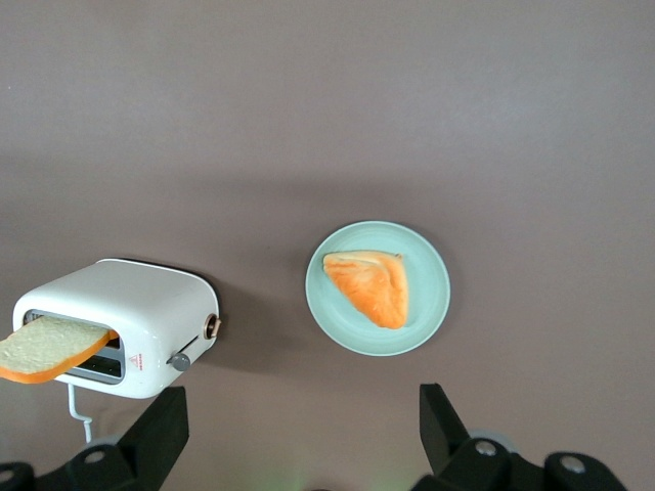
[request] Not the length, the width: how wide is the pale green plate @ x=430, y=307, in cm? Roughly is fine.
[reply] 20 centimeters.
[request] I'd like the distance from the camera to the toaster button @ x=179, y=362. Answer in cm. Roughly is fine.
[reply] 50 centimeters.
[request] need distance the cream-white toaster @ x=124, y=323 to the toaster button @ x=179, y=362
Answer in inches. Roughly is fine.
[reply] 3 inches.
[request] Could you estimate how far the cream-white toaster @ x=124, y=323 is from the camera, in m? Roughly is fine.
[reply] 0.48 meters.
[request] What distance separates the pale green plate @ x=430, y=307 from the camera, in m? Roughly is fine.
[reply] 0.55 meters.
